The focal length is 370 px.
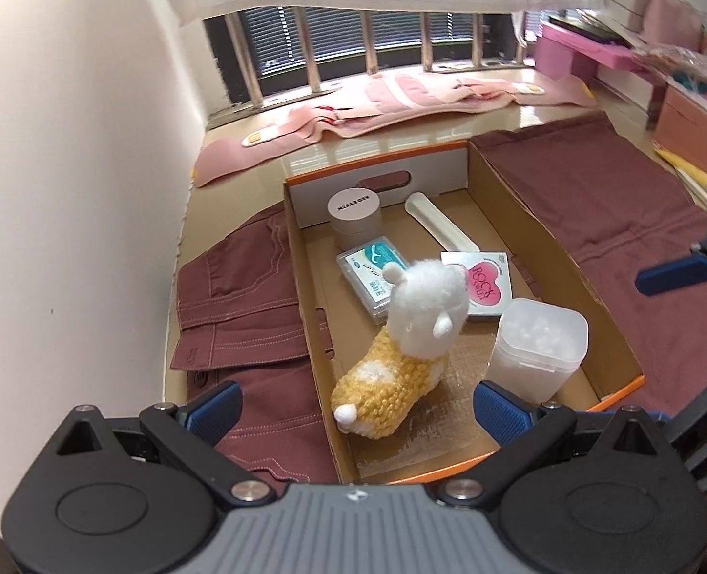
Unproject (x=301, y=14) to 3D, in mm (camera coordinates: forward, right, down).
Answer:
(576, -106, -543)

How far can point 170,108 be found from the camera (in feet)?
1.713

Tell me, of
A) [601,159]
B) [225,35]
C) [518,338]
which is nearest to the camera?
[518,338]

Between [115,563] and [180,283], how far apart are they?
397 mm

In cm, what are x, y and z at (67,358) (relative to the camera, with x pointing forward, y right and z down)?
(20.5, -21.1, 5.1)

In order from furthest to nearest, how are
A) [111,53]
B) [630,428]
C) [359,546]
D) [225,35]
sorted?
1. [225,35]
2. [111,53]
3. [630,428]
4. [359,546]

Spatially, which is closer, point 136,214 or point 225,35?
point 136,214

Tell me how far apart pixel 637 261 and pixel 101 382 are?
1.836 feet

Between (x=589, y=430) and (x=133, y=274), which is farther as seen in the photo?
(x=133, y=274)

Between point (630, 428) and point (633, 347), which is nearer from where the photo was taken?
point (630, 428)

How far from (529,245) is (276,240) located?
0.280m

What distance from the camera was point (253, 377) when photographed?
1.020 ft

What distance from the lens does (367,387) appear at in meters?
0.230

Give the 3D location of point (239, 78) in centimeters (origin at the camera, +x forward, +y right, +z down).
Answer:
(72.9, -26.7, -49.0)

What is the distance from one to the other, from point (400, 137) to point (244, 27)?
48.8 centimetres

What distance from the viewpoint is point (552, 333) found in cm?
21.9

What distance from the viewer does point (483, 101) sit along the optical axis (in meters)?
0.607

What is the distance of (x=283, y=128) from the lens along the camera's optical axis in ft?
2.067

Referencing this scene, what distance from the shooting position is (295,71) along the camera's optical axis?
29.48 inches

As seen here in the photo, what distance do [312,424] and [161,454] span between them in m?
0.218

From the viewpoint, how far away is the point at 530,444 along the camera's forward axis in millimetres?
72

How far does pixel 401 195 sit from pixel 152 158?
0.343 metres

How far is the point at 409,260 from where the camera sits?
1.257ft
